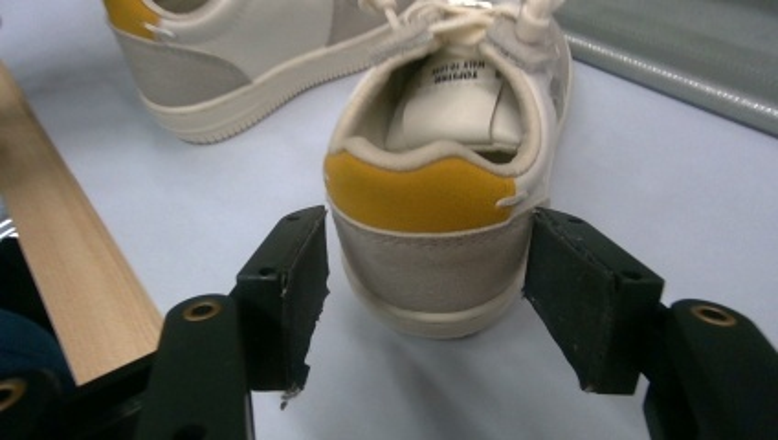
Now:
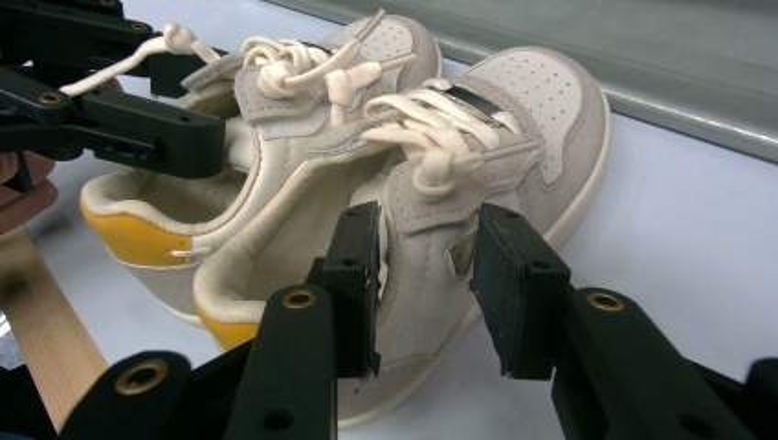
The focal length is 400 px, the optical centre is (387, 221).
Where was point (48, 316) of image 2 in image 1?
[43, 188]
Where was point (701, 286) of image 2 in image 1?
[659, 208]
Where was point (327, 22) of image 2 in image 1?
out of view
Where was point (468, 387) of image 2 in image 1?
hidden
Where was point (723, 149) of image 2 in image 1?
[694, 108]
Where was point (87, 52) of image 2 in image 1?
out of view
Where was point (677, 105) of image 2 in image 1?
[660, 67]
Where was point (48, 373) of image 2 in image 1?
[36, 235]
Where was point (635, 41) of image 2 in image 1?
[631, 16]
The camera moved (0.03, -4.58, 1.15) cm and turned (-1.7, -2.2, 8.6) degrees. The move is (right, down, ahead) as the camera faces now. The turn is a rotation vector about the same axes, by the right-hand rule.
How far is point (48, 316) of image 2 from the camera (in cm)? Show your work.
In image 1: (43, 188)
Lens distortion: small
Corrected for the turn = (43, 188) rotated by (1.7, 2.2, -8.6) degrees = (67, 226)
Parallax in y = 226 - 316 = -90 px
Pixels from centre = 226 - 221 = 5 px
Depth = (focal length × move down - pixels from centre × move ahead) / parallax = (400 × (-4.58) - 5 × 1.15) / (-90) = (-1832 - 5.75) / (-90) = -1837.75 / (-90) = 20.4 cm
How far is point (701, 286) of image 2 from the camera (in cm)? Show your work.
In image 1: (659, 208)
Lens distortion: small
Corrected for the turn = (659, 208) rotated by (1.7, 2.2, -8.6) degrees = (677, 153)
Parallax in y = 153 - 286 = -133 px
Pixels from centre = 153 - 221 = -68 px
Depth = (focal length × move down - pixels from centre × move ahead) / parallax = (400 × (-4.58) - (-68) × 1.15) / (-133) = (-1832 - (-78.2)) / (-133) = -1753.8 / (-133) = 13.2 cm
